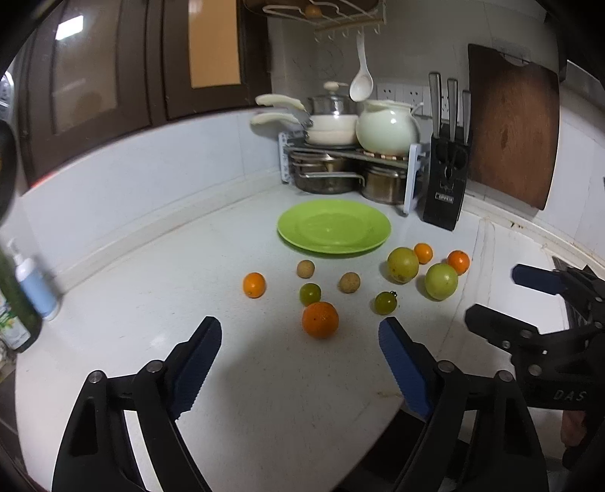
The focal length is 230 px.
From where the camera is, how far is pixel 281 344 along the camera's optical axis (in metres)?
0.250

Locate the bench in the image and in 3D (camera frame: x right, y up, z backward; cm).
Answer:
(114,303), at (-32.2, -8.1, -30.3)

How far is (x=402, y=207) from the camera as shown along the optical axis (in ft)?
1.782

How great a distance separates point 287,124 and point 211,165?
28.2cm

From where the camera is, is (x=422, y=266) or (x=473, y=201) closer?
(x=422, y=266)

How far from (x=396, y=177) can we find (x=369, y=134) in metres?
0.123

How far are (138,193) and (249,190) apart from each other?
31.2 cm

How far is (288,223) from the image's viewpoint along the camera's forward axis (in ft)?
1.506

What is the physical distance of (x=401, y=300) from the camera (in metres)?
0.291

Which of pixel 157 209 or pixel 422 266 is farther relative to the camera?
pixel 157 209

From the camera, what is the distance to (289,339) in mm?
256

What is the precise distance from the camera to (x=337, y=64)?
1.679 feet

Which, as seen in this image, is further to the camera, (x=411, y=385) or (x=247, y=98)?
(x=247, y=98)

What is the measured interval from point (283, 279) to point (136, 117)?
52.0cm

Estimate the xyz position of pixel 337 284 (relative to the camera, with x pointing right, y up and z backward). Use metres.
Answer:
(0.053, -0.040, -0.328)

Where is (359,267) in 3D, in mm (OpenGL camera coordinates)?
(93, -17, -356)

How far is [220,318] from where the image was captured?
0.283m

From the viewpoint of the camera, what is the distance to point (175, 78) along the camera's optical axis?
0.399 meters
